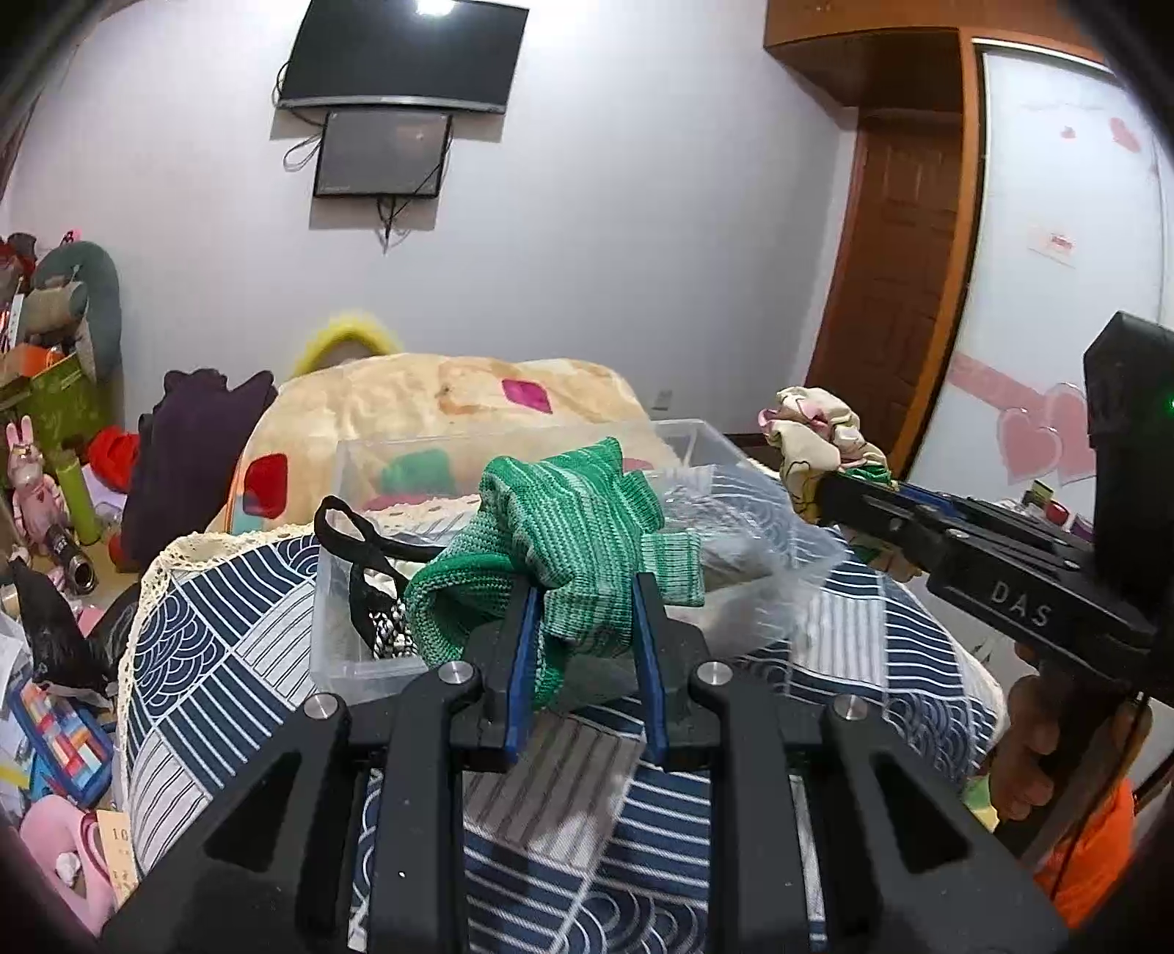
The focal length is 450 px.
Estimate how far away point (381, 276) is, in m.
1.24
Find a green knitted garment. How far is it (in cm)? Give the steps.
Pixel: (572, 521)
Edges: (483, 475), (597, 655)
Apparent span = √((597 − 483)² + (655 − 475)²) = 213 px
Physical span ≈ 5.9 cm
Distance = focal length × physical span / apparent span = 450 × 5.9 / 213 = 12.5 cm
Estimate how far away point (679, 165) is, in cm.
143.8
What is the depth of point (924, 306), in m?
1.49
